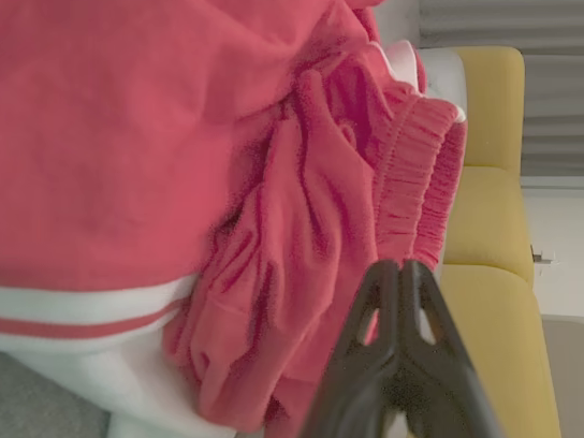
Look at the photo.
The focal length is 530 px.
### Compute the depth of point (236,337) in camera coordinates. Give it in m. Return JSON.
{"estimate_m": 0.155}

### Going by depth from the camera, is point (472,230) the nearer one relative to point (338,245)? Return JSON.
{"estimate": false}

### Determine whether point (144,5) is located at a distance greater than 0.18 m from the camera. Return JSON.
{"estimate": false}

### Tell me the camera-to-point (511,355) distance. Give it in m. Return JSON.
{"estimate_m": 1.229}

